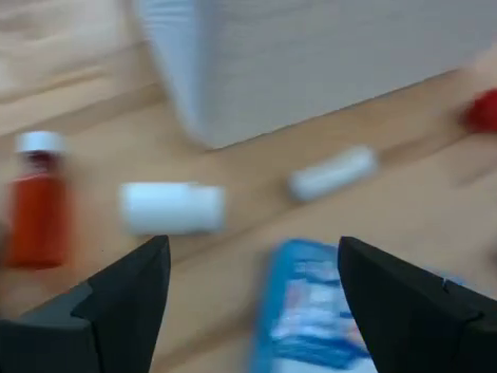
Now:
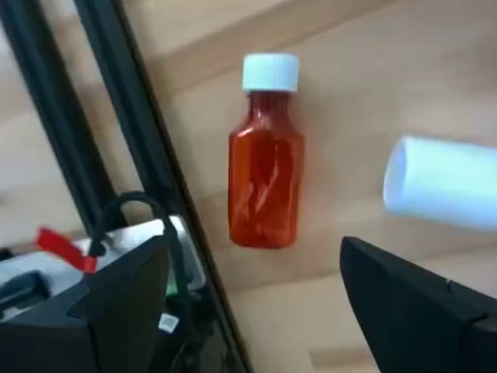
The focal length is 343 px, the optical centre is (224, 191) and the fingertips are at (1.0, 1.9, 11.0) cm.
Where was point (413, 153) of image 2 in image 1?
[132, 190]
